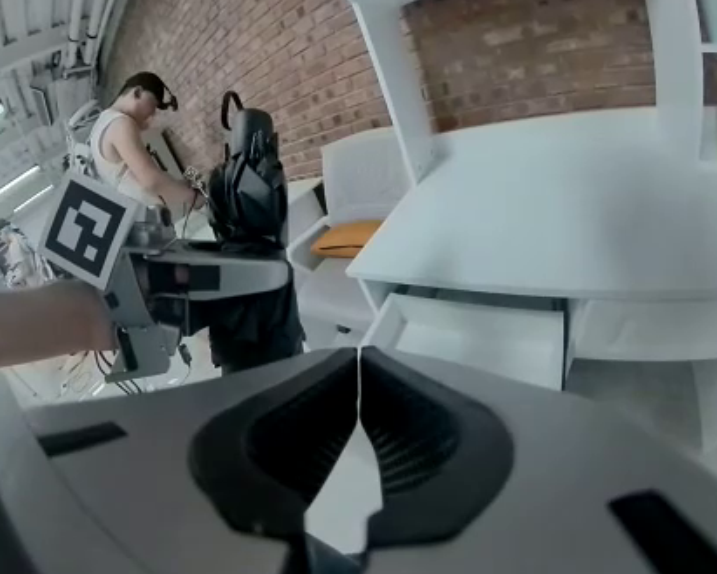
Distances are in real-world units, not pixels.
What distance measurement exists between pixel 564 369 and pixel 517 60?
0.801 meters

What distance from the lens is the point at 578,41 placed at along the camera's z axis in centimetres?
40.0

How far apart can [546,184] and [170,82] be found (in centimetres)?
229.2

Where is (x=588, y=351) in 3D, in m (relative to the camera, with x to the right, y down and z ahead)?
(0.361, 0.122, 0.357)

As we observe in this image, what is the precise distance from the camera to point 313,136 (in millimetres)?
1085

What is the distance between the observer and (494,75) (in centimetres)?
58.7

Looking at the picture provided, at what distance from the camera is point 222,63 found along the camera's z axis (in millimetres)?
999

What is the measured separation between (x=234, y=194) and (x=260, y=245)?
0.046 m

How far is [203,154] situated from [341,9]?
153.8 cm

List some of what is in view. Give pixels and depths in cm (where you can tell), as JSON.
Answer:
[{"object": "drawer", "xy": [466, 337], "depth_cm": 54.9}, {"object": "white desk", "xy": [614, 198]}]

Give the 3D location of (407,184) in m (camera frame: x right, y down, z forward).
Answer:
(0.180, -0.368, 0.908)

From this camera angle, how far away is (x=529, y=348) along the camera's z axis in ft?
1.546

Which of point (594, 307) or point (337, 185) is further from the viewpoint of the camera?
point (337, 185)

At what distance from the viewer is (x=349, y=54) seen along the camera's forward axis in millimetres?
732

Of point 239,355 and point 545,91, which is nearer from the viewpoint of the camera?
point 239,355

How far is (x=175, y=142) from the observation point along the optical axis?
177.4cm

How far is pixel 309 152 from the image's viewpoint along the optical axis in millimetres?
1161

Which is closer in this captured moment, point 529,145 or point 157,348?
point 157,348
